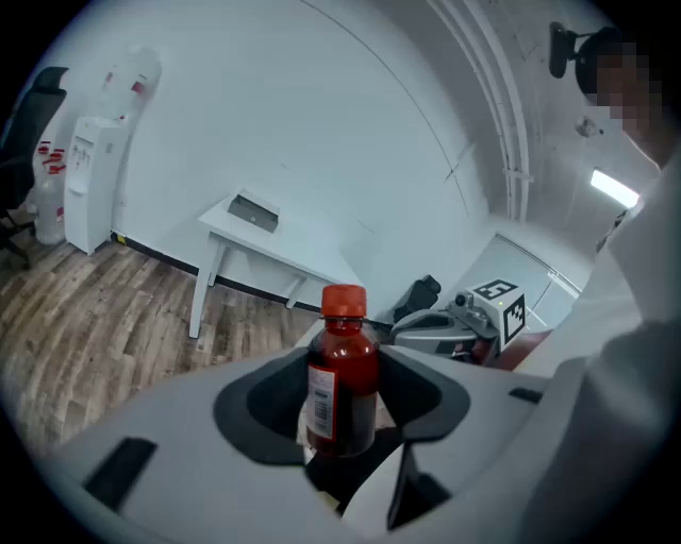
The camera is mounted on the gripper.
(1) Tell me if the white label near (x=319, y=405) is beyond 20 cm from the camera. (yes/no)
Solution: no
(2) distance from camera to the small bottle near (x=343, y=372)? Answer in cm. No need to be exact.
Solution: 10
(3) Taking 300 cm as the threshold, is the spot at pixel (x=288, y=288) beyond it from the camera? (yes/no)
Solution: no
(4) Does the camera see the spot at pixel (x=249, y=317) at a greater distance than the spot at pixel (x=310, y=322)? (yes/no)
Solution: no
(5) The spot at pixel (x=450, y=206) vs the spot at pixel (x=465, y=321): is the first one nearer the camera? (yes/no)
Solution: no
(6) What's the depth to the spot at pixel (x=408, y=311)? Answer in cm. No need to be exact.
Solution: 201
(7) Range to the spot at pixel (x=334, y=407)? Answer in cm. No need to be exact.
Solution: 9
